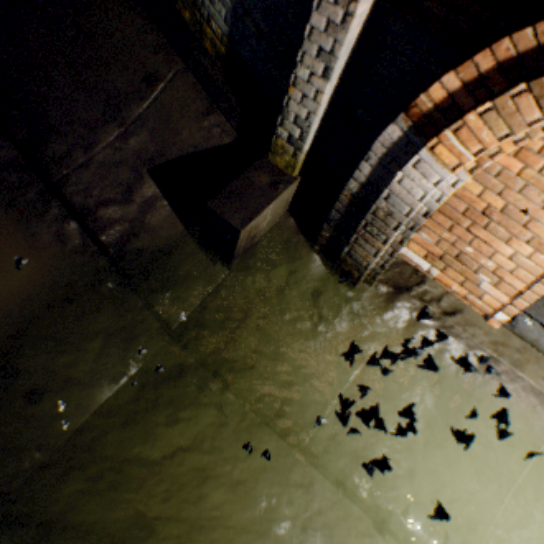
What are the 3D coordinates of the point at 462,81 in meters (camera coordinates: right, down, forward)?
(0.93, -0.95, 2.67)

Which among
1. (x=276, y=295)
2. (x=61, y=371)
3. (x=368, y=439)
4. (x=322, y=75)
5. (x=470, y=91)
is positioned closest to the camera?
(x=470, y=91)

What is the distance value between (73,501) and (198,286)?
1715mm

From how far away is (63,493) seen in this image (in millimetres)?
3401

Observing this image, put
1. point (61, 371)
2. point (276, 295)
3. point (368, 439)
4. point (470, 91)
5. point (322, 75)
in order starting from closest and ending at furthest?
1. point (470, 91)
2. point (322, 75)
3. point (61, 371)
4. point (368, 439)
5. point (276, 295)

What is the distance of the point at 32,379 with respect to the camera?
3493mm

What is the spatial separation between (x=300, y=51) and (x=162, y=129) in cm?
137

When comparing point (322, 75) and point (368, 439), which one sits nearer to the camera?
point (322, 75)

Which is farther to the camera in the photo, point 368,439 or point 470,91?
point 368,439

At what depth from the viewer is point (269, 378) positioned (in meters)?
3.98

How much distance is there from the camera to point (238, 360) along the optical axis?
3995mm

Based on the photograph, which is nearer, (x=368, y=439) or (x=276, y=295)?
(x=368, y=439)

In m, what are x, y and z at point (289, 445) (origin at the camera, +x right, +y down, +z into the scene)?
(0.10, 1.23, 3.91)

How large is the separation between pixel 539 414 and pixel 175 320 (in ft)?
8.78

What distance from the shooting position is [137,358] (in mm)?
3926

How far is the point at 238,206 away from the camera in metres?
3.74

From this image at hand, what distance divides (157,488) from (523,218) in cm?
295

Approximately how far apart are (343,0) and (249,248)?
6.35ft

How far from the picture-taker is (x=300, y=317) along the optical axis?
13.8 feet

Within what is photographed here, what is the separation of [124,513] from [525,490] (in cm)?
271

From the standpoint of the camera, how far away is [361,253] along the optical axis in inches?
152

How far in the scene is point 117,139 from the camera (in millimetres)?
3937

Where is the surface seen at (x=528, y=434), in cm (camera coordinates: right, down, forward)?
(177, 112, 399)
